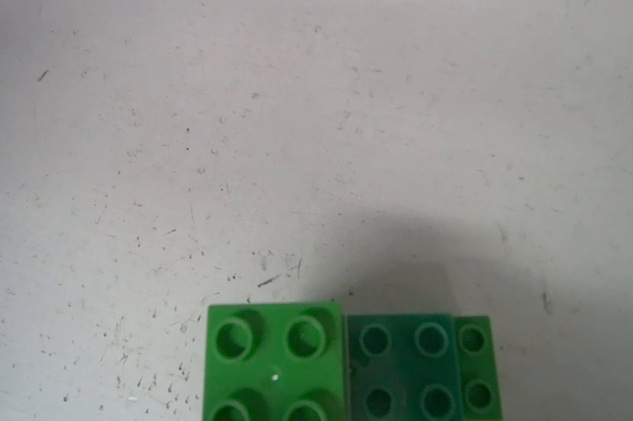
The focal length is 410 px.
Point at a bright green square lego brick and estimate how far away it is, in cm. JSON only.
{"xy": [275, 349], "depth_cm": 9.0}
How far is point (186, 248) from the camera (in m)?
0.205
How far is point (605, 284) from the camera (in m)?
0.172
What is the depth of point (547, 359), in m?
0.168
